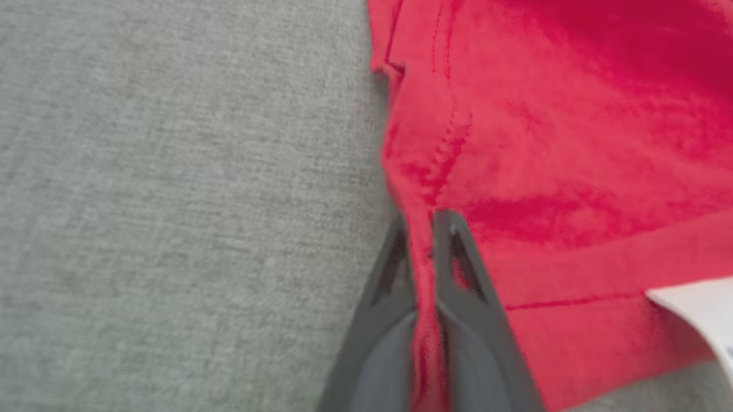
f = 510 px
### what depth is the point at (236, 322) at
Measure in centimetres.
10.0 centimetres

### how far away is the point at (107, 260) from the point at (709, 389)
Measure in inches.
4.9 inches

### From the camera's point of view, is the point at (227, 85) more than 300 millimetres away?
No

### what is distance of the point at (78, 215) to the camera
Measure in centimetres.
10.9 centimetres

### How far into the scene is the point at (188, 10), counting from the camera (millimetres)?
149 millimetres

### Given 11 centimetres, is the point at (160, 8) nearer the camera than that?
No

